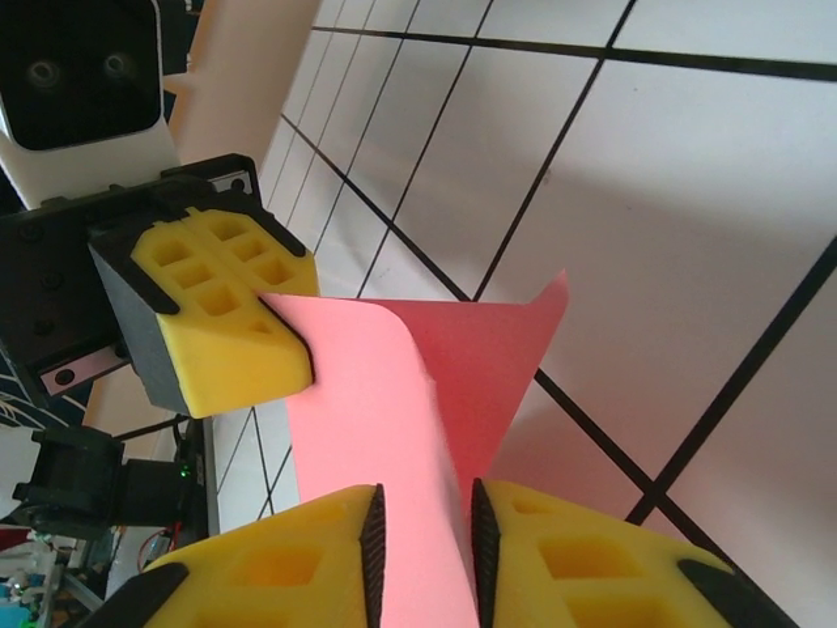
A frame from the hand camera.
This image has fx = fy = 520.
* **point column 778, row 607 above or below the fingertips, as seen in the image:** below
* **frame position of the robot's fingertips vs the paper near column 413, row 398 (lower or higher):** lower
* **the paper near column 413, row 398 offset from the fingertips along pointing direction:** 2.7 centimetres
